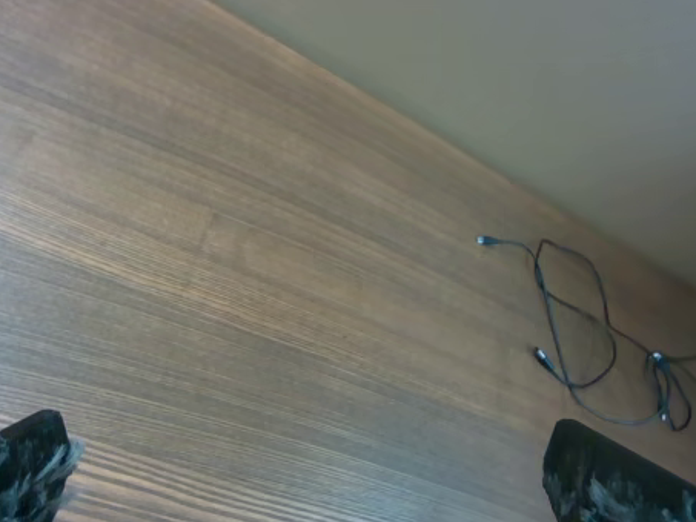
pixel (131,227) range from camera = 41.5 centimeters
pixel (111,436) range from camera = 34.2 centimeters
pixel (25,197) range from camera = 37.7 centimeters
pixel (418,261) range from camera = 59.2 centimeters
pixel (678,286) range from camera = 93.8 centimeters
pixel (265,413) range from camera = 41.1 centimeters
